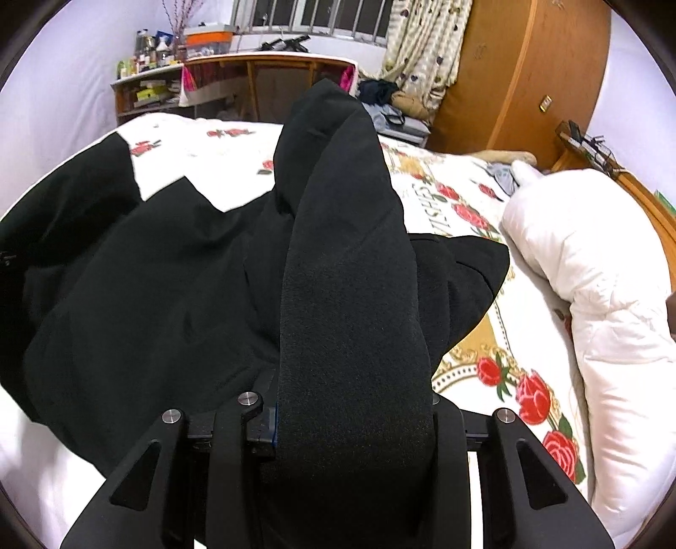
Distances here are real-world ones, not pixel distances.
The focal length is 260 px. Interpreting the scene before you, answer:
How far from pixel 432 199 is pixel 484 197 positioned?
0.986 ft

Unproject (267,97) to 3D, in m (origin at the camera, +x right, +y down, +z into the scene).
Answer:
(-0.398, -1.076, 1.185)

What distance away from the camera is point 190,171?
49.6cm

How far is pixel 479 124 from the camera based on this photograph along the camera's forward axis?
924 millimetres

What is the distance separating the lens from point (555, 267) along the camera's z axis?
377mm

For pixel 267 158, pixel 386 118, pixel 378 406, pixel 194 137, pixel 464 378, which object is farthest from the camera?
pixel 386 118

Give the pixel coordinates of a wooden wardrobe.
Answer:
[527,76]

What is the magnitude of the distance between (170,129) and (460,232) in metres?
1.021

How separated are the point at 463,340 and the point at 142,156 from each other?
891 millimetres

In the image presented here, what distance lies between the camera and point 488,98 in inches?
32.29

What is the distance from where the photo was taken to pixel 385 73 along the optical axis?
1188 mm

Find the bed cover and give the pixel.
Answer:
[474, 338]

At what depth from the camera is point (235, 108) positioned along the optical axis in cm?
127.9

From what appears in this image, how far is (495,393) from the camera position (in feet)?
0.914

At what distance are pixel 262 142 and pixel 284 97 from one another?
0.838 metres

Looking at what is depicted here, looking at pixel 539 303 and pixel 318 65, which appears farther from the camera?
pixel 318 65

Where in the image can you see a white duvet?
(592,275)

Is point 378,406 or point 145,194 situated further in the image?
point 145,194

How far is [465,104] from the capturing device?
1026 mm

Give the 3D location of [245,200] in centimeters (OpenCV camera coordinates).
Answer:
(-16.8, -15.4, 44.5)
